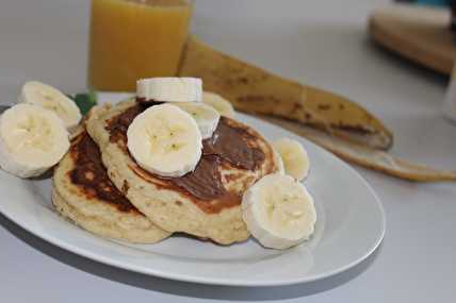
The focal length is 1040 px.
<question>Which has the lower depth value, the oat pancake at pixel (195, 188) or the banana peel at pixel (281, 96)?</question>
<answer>oat pancake</answer>
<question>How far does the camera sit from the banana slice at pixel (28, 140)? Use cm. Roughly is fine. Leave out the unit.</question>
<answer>48</answer>
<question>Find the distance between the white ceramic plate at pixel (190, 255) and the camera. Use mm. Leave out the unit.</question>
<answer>461</answer>
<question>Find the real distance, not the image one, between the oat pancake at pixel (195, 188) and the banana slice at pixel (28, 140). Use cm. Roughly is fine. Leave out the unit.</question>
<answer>8</answer>
